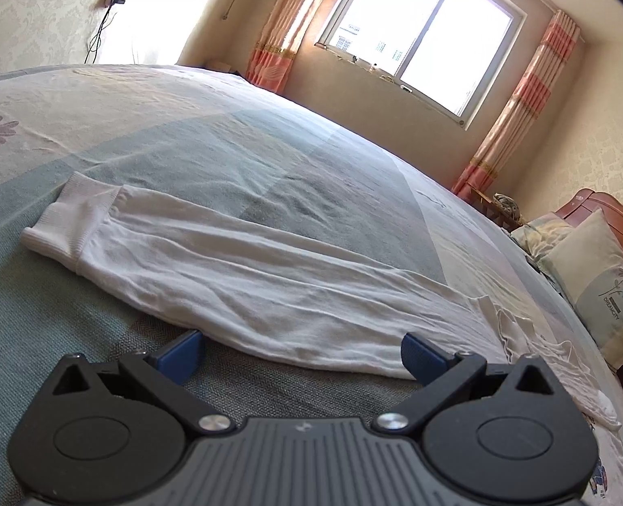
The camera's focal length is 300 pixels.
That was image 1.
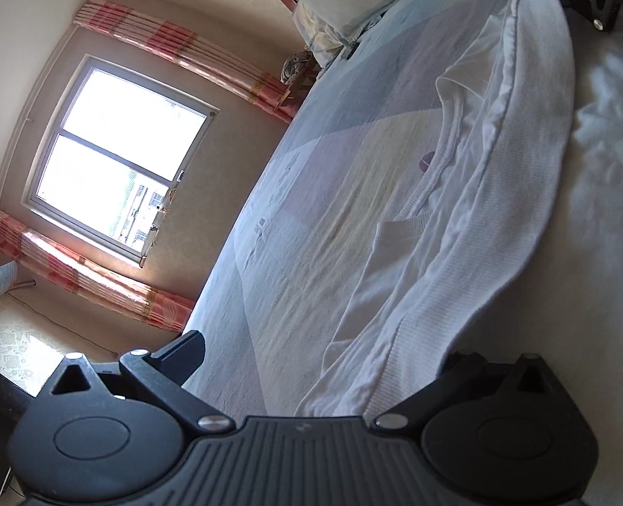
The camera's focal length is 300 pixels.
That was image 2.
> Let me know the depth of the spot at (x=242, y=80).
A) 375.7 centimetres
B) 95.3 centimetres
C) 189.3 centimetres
C
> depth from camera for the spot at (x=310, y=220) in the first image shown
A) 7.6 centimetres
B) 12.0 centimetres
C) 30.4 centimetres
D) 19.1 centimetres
C
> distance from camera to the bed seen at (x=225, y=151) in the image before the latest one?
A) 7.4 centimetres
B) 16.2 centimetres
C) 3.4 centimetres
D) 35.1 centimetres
D
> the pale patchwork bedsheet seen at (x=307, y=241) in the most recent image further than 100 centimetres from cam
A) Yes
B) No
B
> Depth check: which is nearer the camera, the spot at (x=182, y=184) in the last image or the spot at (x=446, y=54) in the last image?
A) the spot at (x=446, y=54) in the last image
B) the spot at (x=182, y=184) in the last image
A
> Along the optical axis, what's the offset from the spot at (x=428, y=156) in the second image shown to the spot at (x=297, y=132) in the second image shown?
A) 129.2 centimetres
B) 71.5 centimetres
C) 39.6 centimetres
B
